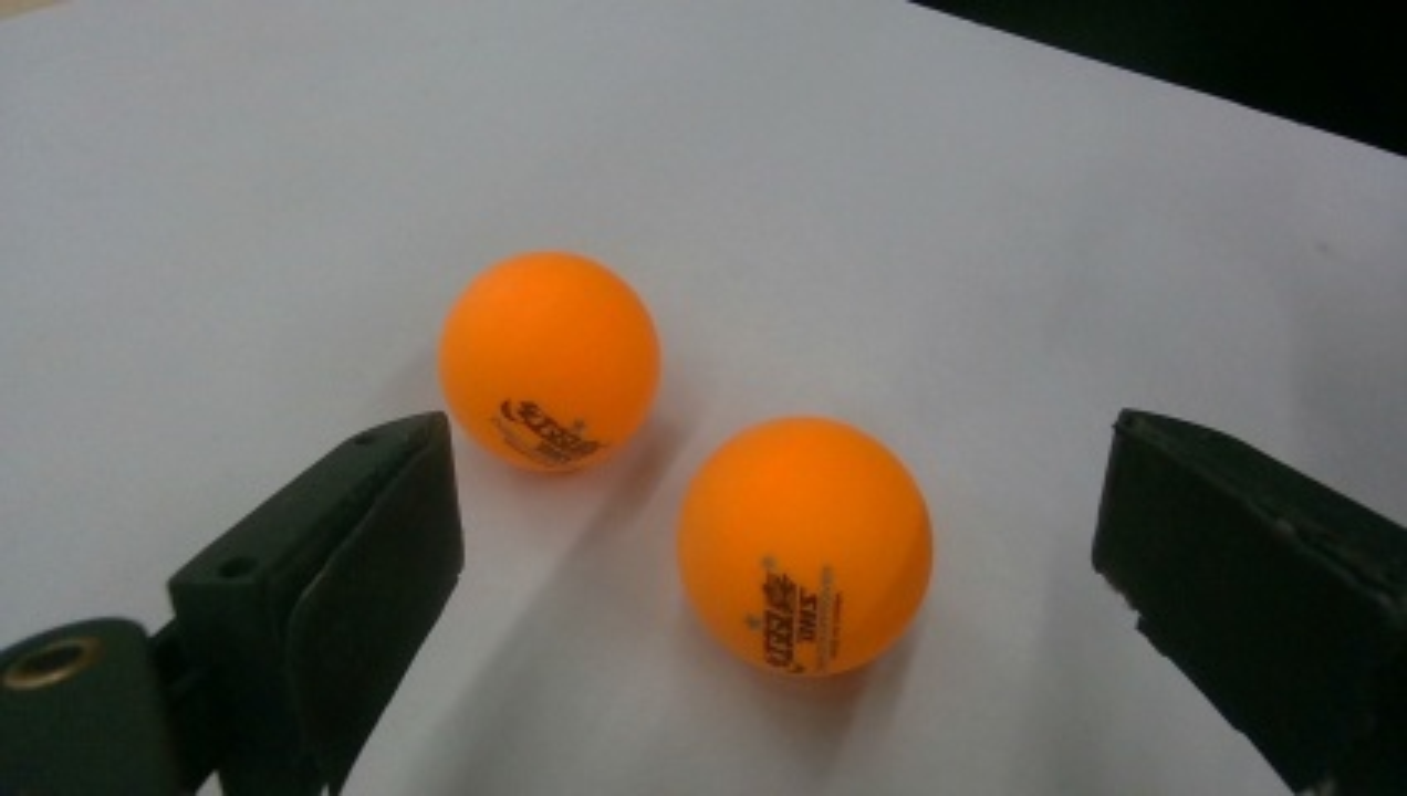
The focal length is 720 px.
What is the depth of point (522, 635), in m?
0.122
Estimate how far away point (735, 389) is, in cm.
16.1
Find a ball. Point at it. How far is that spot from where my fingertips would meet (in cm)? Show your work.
Where the fingertips would meet: pixel (765, 446), depth ≈ 11.4 cm
Ball: pixel (549, 343), depth ≈ 11.7 cm
Ahead = object depth - fingertip depth = 11.7 - 11.4 = 0.3 cm
Right of the fingertips ≈ -3.5 cm
Down from the fingertips ≈ -1.6 cm
Straight-line distance = sqrt(ahead^2 + right^2 + down^2) = sqrt(0.3^2 + (-3.5)^2 + (-1.6)^2) = 3.9 cm
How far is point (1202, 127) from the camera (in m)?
0.261
